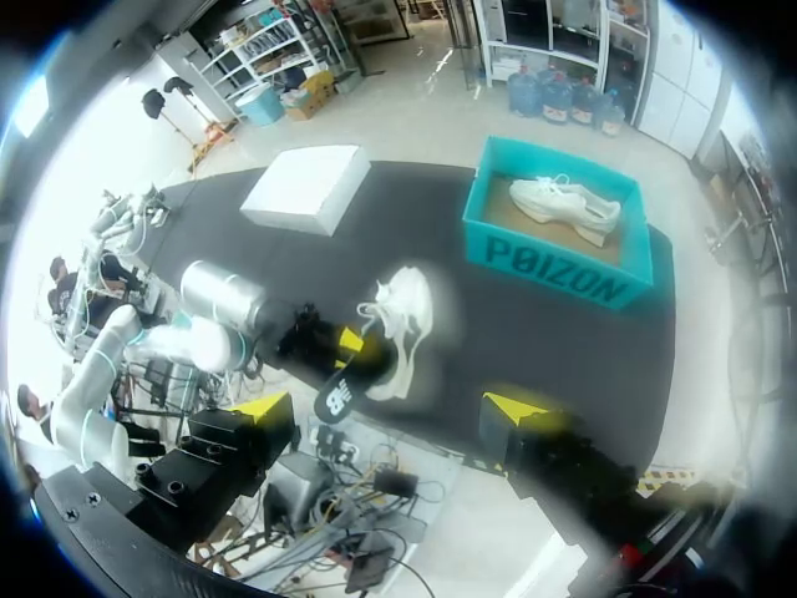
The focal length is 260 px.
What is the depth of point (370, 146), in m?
1.959
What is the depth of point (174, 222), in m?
1.212
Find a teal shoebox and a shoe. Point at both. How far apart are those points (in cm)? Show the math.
Teal shoebox: pixel (610, 274), depth ~ 35.5 cm
Shoe: pixel (402, 305), depth ~ 52.8 cm
Offset across the image ~ 38.4 cm
Depth offset = 52.8 - 35.5 = 17.3 cm
Total distance = sqrt(offset across the image**2 + depth offset**2) = sqrt(38.4**2 + 17.3**2) = 42.1 cm
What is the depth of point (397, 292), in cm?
54.6
